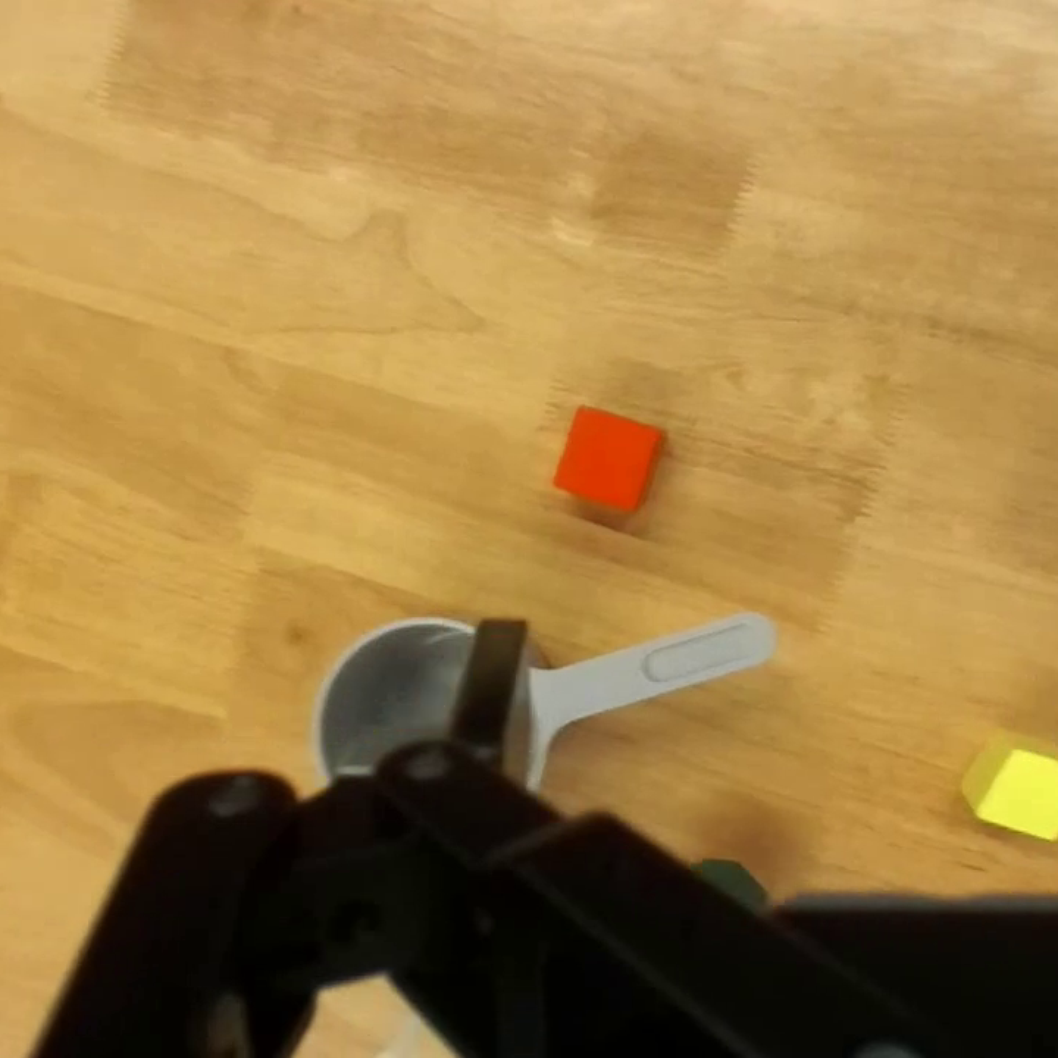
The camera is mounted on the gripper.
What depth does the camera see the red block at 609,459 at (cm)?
Estimated at 40.1 cm.
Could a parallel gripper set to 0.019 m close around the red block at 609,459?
No
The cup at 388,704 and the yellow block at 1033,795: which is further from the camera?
The cup is further away.
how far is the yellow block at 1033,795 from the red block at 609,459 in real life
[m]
I get 0.194 m.
